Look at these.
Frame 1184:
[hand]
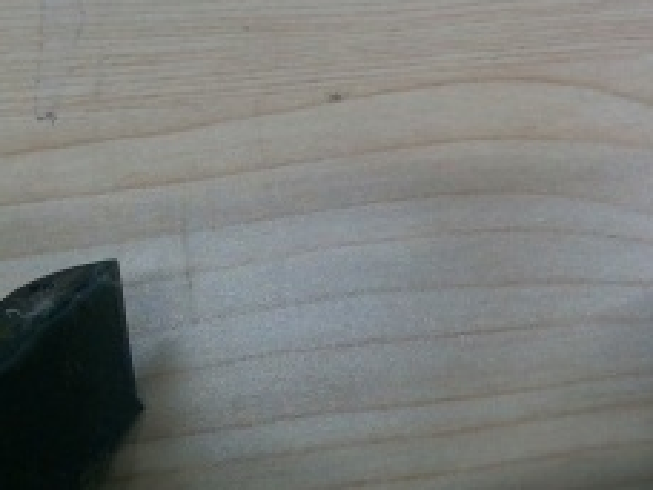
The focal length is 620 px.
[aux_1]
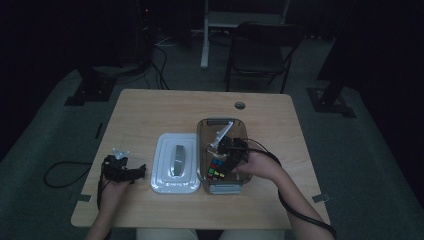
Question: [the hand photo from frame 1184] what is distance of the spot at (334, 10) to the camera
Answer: About 5.2 in

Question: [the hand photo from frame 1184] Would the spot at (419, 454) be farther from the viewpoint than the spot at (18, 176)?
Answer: No

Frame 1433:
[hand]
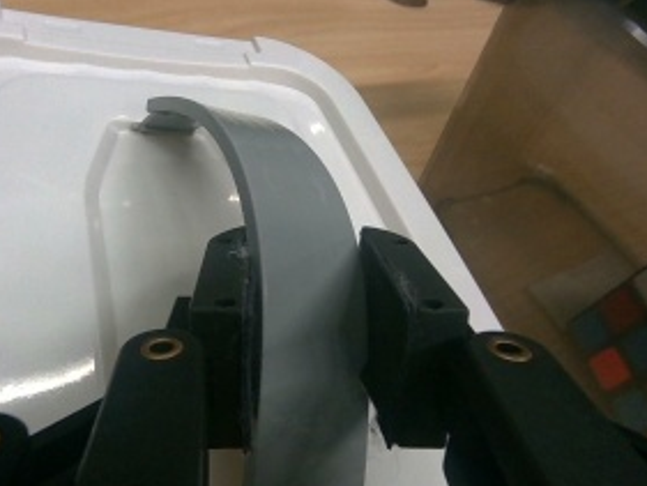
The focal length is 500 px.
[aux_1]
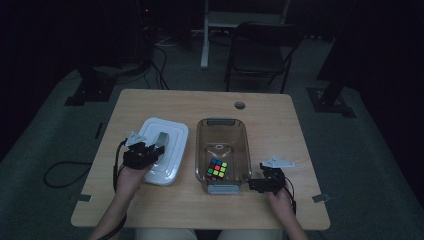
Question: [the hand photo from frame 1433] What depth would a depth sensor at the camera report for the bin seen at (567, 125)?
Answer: About 13.2 in

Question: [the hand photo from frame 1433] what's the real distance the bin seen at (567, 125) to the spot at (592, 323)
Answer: About 5.6 in

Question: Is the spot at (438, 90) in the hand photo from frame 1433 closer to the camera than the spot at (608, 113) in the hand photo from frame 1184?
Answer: No

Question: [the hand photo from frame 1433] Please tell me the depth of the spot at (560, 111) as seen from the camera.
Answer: About 13.3 in

